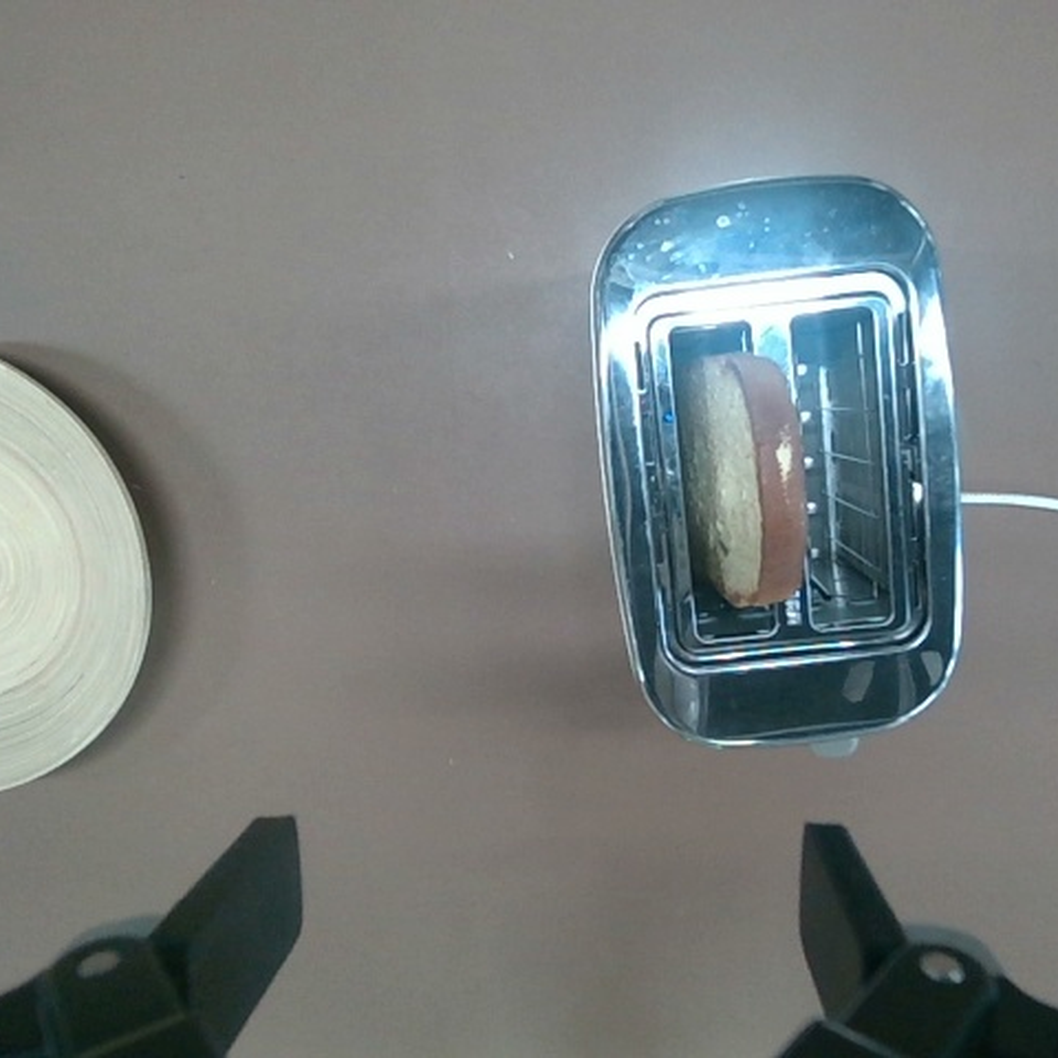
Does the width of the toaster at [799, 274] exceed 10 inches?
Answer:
no
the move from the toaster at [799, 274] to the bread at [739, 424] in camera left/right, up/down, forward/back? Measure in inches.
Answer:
1.1 left, then 2.6 down, then 0.9 back
